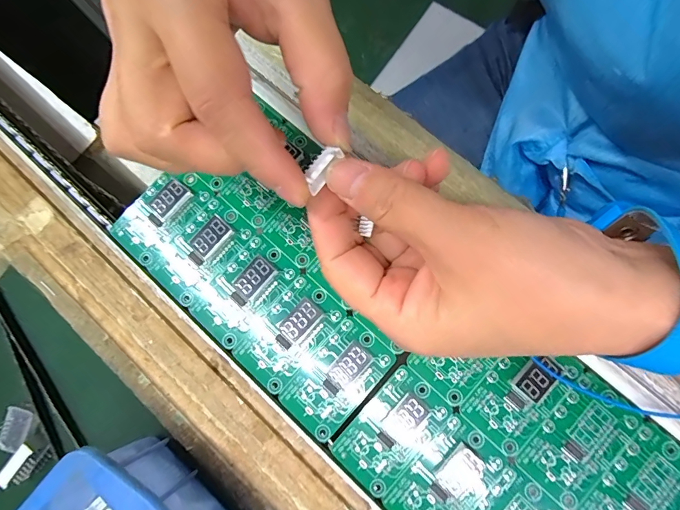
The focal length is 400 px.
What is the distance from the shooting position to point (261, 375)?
22.9cm

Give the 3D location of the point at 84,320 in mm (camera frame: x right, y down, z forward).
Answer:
(-147, 38, 233)

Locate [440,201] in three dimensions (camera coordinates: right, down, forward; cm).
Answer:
(3.5, -1.8, 13.9)

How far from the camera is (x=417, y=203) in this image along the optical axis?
0.459 feet

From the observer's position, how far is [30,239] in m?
0.247

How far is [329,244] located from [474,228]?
5.6 cm

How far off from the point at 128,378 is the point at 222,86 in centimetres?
17.7

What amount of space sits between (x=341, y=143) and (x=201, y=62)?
53mm

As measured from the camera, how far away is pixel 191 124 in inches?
5.35

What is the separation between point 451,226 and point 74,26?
3.259 ft

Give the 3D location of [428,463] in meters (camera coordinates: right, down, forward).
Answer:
(0.047, 0.110, 0.212)

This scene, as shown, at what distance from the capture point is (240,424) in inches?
8.48

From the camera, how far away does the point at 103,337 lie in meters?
0.230

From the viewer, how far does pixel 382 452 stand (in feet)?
0.705

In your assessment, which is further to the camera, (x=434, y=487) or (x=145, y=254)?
(x=145, y=254)

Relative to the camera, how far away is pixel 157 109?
131mm

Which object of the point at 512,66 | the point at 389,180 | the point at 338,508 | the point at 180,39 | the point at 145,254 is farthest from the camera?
the point at 512,66

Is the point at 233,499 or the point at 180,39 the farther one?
the point at 233,499

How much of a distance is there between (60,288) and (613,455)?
1.042ft

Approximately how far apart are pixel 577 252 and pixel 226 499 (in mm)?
201

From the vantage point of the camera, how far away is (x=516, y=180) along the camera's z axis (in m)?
0.404

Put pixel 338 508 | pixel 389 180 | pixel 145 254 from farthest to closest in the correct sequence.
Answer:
pixel 145 254 → pixel 338 508 → pixel 389 180

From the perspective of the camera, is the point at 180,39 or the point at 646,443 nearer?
the point at 180,39
